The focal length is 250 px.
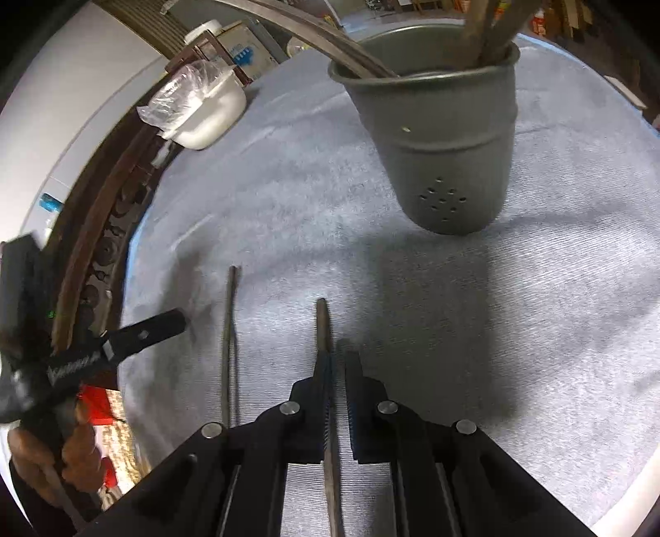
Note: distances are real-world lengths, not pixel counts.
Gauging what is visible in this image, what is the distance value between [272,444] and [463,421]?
0.061 m

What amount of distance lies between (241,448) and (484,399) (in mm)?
109

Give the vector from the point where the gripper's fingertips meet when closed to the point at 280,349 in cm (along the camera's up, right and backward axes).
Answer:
(-0.1, -3.6, -3.2)

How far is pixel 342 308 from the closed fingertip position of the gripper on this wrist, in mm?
34

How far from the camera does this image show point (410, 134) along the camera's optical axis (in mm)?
78

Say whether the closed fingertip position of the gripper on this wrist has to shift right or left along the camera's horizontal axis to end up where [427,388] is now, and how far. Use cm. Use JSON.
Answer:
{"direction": "right", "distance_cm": 4.6}

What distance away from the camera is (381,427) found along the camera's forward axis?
0.073 m

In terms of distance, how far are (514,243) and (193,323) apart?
26.1 cm

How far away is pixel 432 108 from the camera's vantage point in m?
0.061

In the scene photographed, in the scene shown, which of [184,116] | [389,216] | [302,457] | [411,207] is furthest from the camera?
[184,116]

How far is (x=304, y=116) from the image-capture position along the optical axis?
10.00 inches

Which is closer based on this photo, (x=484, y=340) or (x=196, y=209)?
(x=484, y=340)

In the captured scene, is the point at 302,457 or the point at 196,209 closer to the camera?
the point at 302,457

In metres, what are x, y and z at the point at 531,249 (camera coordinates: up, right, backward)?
(0.024, 0.111, -0.109)

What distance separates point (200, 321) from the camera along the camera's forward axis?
209 mm

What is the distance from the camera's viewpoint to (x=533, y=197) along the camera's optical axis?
0.381ft

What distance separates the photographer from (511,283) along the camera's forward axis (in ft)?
0.364

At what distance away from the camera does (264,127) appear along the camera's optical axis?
0.291 m

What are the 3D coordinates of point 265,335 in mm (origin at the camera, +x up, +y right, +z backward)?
(-30, -47, -170)

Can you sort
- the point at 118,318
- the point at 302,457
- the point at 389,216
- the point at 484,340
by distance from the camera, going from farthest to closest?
the point at 118,318
the point at 389,216
the point at 484,340
the point at 302,457

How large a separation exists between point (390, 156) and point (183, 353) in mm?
234

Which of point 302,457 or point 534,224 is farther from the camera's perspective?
point 534,224

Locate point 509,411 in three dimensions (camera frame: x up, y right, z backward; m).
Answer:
(-0.059, 0.086, -0.093)

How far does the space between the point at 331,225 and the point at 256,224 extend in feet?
0.261

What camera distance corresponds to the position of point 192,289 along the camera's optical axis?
23.3 cm

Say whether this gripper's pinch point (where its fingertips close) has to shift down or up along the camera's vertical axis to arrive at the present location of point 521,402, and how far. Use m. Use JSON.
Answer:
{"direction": "down", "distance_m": 0.018}

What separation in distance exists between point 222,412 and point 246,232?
15.5cm
